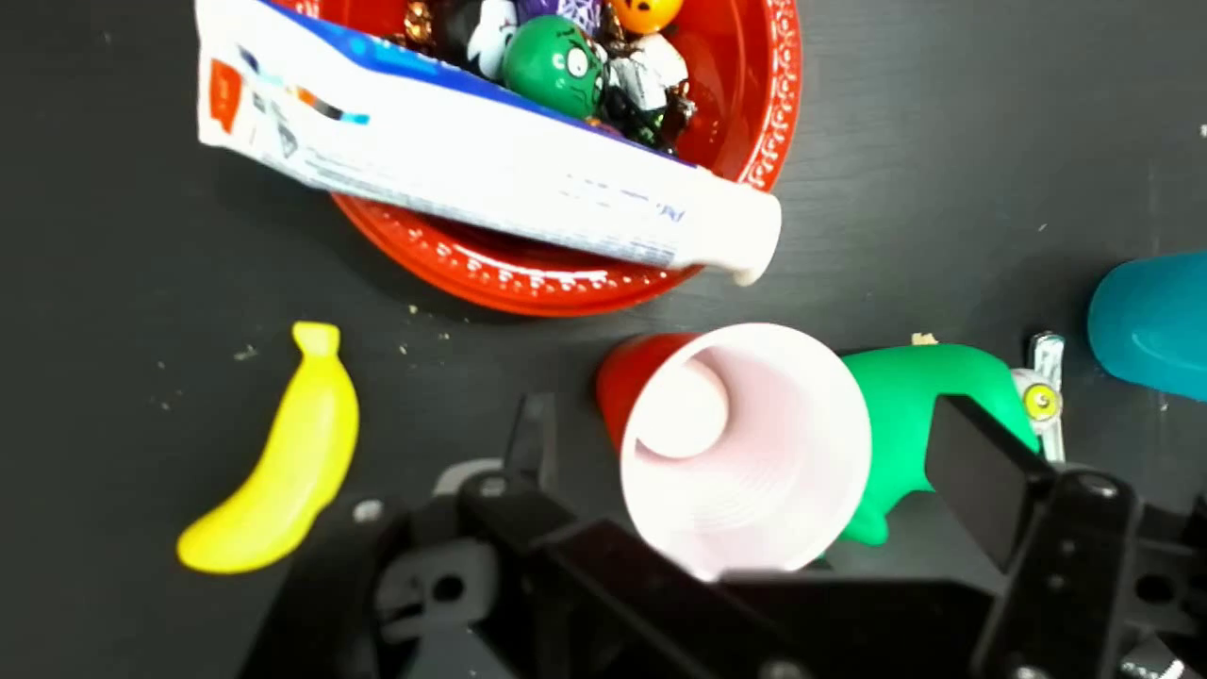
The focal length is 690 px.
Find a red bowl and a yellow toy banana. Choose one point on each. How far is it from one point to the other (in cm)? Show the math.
Red bowl: at (534, 279), depth ≈ 23.9 cm
Yellow toy banana: at (253, 529), depth ≈ 24.8 cm
Gap across the image ≈ 13.5 cm
Depth gap = 24.8 − 23.9 = 0.9 cm
Distance = √(gap across the image² + depth gap²) = √(13.5² + 0.9²) = 13.5 cm
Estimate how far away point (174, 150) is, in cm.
25.3
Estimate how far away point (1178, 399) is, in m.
0.370
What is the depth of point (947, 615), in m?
0.088
